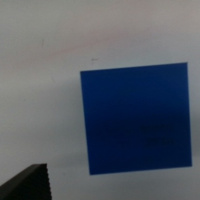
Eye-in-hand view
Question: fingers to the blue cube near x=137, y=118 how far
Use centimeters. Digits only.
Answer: 3.0

